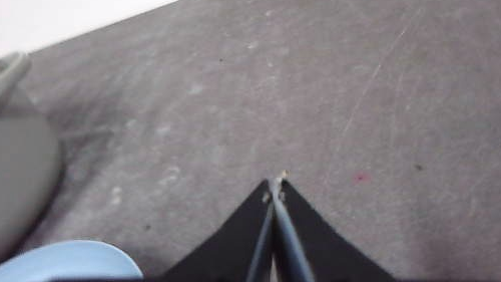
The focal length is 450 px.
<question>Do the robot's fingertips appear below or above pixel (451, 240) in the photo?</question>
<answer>Above</answer>
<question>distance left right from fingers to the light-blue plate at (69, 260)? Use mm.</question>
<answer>Left: 137 millimeters</answer>
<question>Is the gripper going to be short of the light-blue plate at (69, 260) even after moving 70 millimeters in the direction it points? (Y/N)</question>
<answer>Y</answer>
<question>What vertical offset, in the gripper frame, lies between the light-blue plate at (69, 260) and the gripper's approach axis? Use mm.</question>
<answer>Down: 136 millimeters</answer>
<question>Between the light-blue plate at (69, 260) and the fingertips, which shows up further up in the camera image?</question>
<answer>The fingertips</answer>
